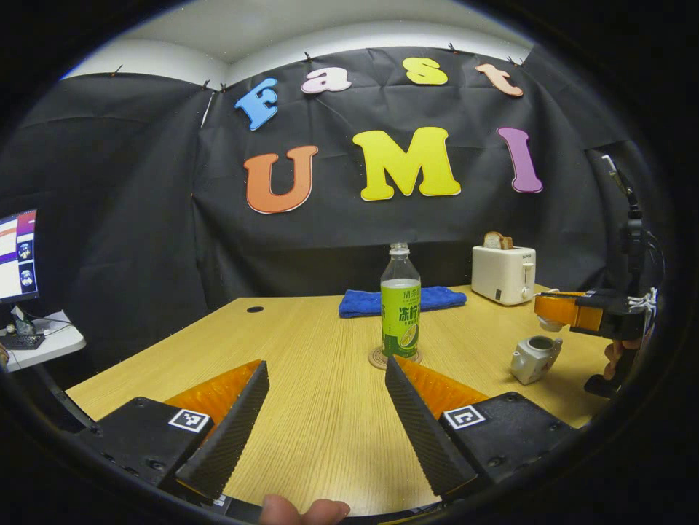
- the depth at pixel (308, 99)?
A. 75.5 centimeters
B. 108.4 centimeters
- A
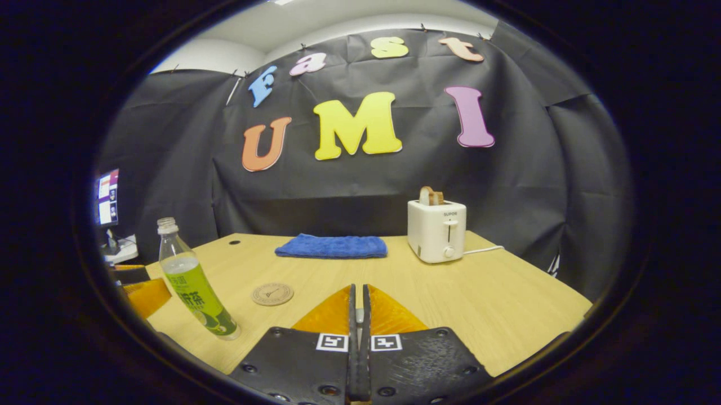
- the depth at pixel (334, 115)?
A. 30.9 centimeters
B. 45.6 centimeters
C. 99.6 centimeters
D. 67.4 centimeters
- D
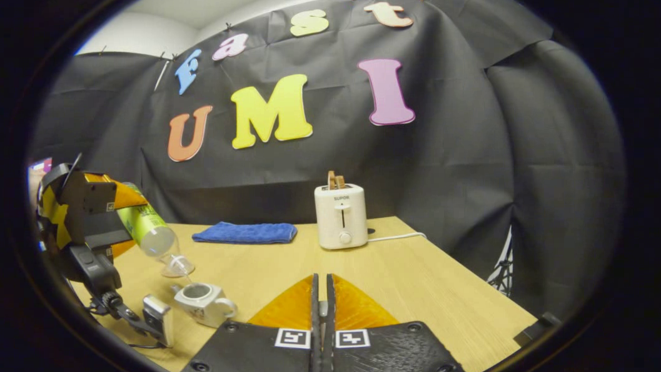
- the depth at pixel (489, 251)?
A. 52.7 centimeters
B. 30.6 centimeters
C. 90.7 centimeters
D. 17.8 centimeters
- A
